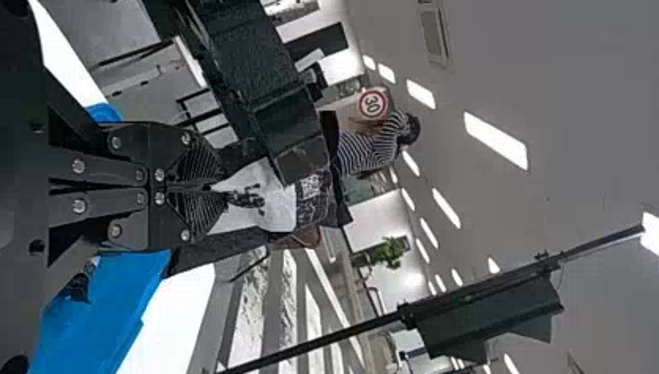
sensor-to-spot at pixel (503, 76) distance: 3.1 m
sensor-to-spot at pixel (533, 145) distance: 3.0 m
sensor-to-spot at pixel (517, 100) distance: 3.0 m
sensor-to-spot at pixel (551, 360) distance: 4.1 m
